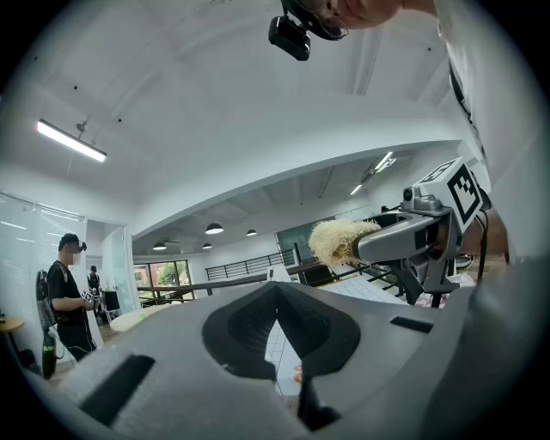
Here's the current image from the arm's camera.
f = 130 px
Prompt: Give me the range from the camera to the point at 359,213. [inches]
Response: The point at 359,213 sits about 268.6 in away.

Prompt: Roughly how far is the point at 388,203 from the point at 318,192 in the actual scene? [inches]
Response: About 149.7 in, straight-line.

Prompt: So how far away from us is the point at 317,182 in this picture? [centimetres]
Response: Roughly 556.7 cm from the viewpoint.

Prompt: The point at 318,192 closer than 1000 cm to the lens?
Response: yes

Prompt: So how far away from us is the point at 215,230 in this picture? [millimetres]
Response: Close to 3571 mm.

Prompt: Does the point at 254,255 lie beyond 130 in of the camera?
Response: yes

